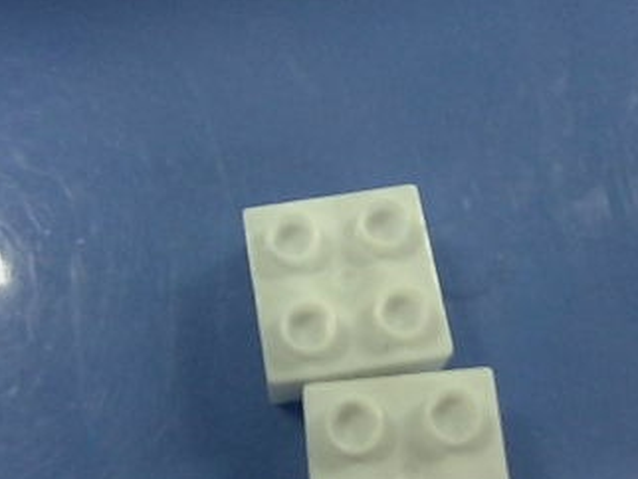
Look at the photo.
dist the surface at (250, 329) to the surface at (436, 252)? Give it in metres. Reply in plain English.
It's about 0.039 m.
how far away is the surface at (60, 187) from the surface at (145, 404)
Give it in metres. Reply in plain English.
It's about 0.047 m.
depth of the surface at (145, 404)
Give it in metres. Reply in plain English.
0.169 m, roughly.
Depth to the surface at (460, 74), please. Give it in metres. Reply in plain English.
Around 0.194 m.
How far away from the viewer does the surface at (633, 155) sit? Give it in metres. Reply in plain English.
Somewhere near 0.188 m.
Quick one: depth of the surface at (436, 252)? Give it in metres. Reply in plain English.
Roughly 0.180 m.
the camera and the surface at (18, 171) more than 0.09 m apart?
yes
